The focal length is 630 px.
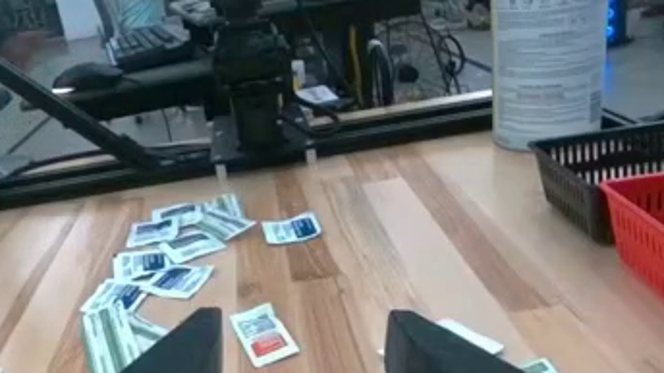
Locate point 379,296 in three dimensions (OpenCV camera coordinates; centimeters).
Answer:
(3.2, 7.9, 45.3)

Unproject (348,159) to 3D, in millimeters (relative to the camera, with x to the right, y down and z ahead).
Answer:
(16, -30, 741)

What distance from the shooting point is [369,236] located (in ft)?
1.79

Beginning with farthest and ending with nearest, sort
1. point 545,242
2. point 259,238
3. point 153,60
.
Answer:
1. point 153,60
2. point 259,238
3. point 545,242

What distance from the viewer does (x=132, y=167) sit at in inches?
29.52

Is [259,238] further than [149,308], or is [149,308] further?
[259,238]

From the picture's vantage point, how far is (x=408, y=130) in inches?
30.56

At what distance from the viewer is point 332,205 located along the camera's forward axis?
0.61m

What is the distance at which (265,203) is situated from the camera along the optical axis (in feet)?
2.10

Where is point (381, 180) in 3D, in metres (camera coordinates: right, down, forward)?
(0.048, -0.005, 0.668)

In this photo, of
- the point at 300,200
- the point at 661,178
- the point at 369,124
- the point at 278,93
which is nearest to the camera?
the point at 661,178

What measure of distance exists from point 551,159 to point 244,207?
0.29 metres

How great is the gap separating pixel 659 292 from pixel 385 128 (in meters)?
0.42

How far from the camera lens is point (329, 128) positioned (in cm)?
79.3

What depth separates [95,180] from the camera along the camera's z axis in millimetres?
731

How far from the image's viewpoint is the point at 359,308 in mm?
441

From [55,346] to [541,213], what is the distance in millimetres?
404

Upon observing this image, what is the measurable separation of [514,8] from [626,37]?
4.43 metres

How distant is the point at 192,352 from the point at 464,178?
0.58 meters

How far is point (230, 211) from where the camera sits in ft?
2.06

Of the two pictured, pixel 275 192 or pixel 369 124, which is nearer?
pixel 275 192

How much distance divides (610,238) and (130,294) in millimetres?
367

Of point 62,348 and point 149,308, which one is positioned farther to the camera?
point 149,308
